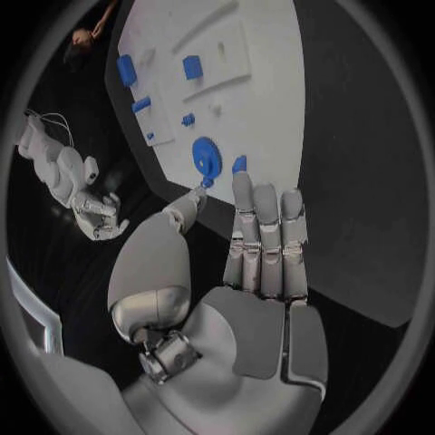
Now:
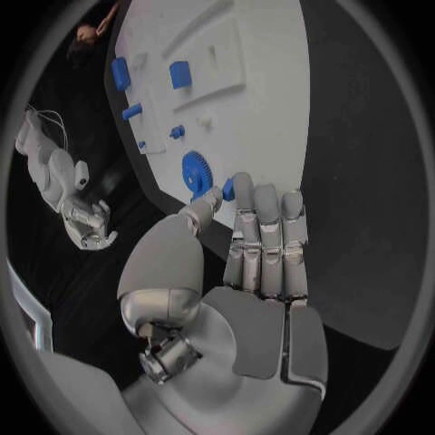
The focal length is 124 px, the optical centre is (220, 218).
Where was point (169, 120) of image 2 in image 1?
[178, 110]
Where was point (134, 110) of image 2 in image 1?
[142, 103]
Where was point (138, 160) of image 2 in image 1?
[143, 154]
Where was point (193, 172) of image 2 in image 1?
[204, 156]
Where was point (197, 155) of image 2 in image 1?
[207, 140]
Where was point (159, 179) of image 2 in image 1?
[166, 169]
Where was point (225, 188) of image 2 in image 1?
[234, 165]
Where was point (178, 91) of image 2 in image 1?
[190, 82]
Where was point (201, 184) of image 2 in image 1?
[211, 166]
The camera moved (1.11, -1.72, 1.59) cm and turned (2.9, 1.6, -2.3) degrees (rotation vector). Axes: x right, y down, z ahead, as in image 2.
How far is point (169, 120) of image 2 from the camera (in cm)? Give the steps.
In image 1: (178, 110)
Lens distortion: too large to triangulate
Depth ~ 16.5 cm
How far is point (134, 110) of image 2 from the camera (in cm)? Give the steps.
In image 1: (142, 103)
Lens distortion: too large to triangulate
Depth ~ 15.9 cm
